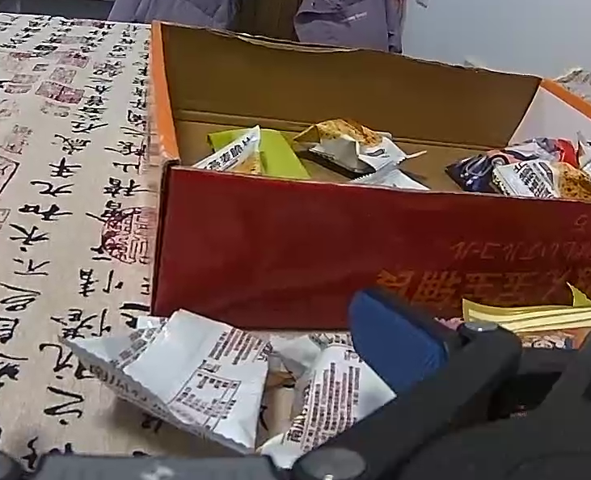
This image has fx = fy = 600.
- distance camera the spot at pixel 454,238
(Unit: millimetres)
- 235 millimetres
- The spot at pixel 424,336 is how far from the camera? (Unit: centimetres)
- 11.6 centimetres
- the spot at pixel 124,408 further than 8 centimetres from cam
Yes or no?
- Yes
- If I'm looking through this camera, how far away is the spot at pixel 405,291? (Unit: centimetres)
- 24.6 centimetres
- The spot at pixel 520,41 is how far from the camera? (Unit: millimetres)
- 1416 millimetres
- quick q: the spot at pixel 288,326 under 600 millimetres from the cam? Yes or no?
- Yes
